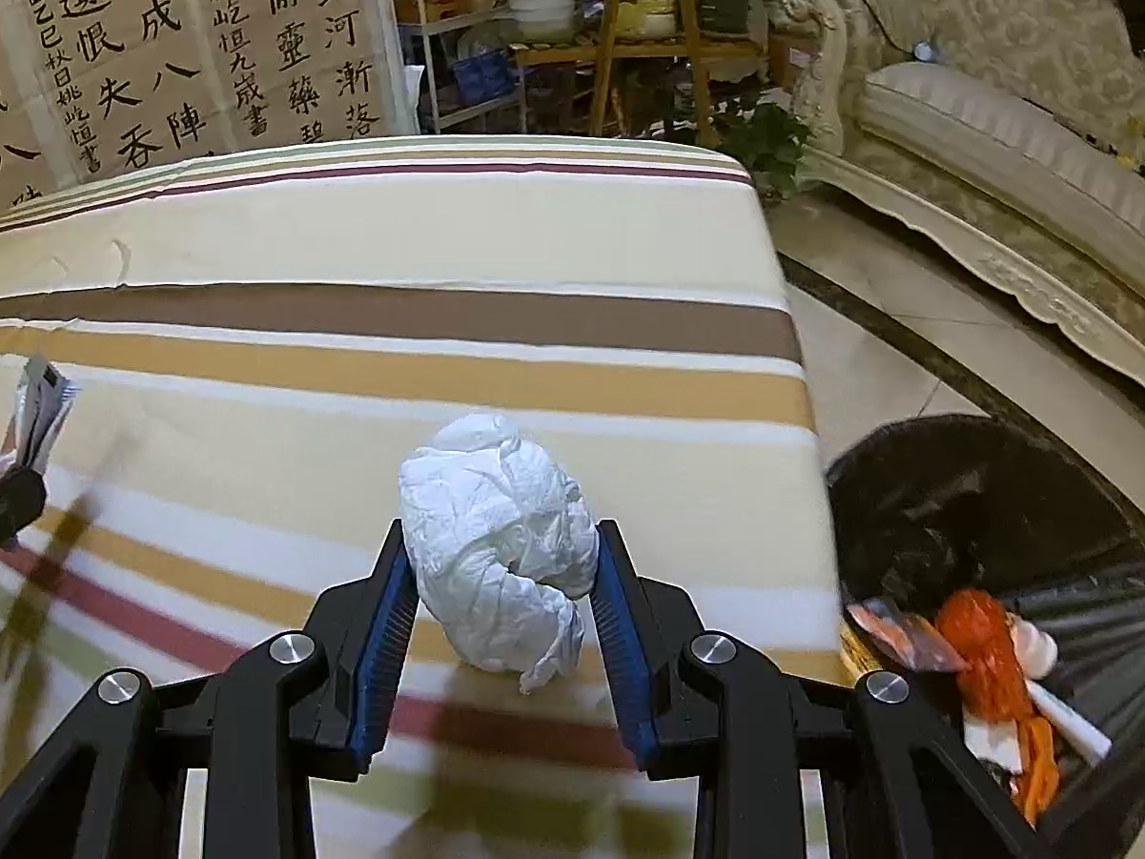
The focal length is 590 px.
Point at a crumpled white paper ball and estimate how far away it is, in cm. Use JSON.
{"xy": [500, 532], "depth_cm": 9.8}
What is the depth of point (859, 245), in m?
1.315
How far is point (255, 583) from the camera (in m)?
0.157
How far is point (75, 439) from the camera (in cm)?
20.5
